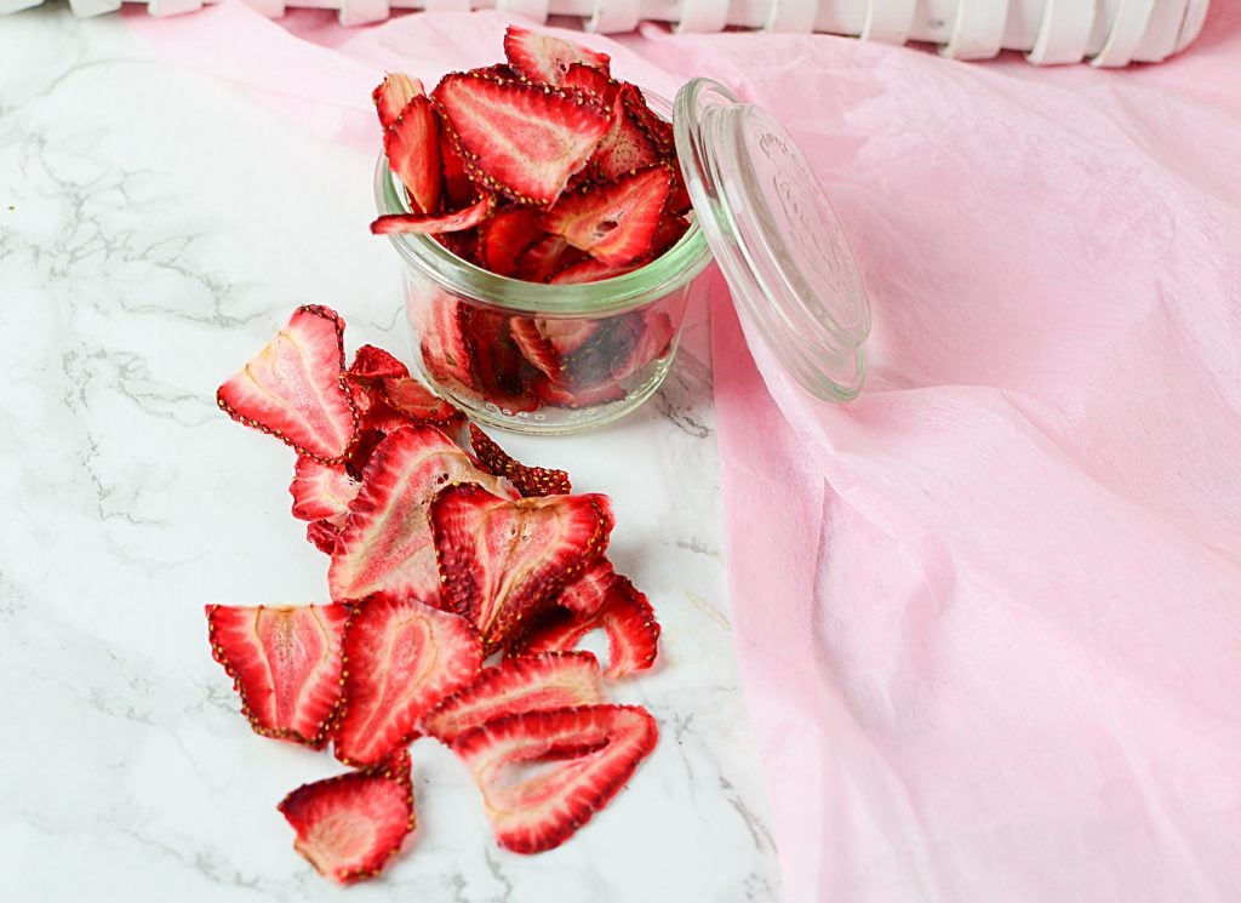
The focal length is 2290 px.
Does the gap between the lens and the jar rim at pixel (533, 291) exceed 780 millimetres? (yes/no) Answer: no
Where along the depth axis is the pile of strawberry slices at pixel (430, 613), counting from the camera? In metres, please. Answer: 0.548 metres
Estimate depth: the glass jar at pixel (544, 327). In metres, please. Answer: 0.575 metres
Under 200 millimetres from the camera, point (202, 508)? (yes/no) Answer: no
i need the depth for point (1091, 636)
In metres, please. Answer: 0.536 metres
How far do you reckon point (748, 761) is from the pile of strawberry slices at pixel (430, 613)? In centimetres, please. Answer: 8.3 centimetres
